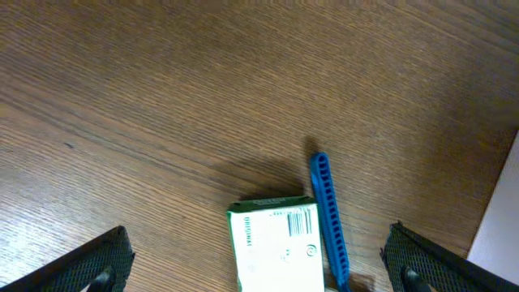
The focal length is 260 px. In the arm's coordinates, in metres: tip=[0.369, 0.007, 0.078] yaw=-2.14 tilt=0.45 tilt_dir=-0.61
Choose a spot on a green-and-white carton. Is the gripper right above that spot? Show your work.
Green-and-white carton: pixel (272, 223)
Where the gripper would land: (256, 199)
Gap right in the picture ≈ 0.010 m
Gap up in the picture ≈ -0.012 m
Picture right, in the arm's axes = (cos(yaw), sin(yaw)) = (cos(-2.14), sin(-2.14)) = (-0.539, -0.842)
Picture up, in the arm's axes = (-sin(yaw), cos(yaw)) = (0.842, -0.539)
Move = gap right × picture right + gap up × picture up = 0.010 × (-0.539, -0.842) + (-0.012) × (0.842, -0.539) = (-0.015, -0.002) m
New position = tip + move = (0.369, 0.007) + (-0.015, -0.002) = (0.354, 0.005) m
Distance to move = √((-0.015)² + (-0.002)²) = 0.015 m
Lined up (within 0.02 m)? 0.015 < 0.02, so yes
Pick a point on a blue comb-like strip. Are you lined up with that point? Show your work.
Blue comb-like strip: pixel (319, 162)
Where the gripper would land: (256, 199)
Gap right in the picture ≈ 0.042 m
Gap up in the picture ≈ 0.023 m
Picture right, in the arm's axes = (cos(yaw), sin(yaw)) = (cos(-2.14), sin(-2.14)) = (-0.539, -0.842)
Picture up, in the arm's axes = (-sin(yaw), cos(yaw)) = (0.842, -0.539)
Move = gap right × picture right + gap up × picture up = 0.042 × (-0.539, -0.842) + 0.023 × (0.842, -0.539) = (-0.003, -0.048) m
New position = tip + move = (0.369, 0.007) + (-0.003, -0.048) = (0.366, -0.041) m
Distance to move = √((-0.003)² + (-0.048)²) = 0.048 m
Lined up (within 0.02 m)? 0.048 ≥ 0.02, so no
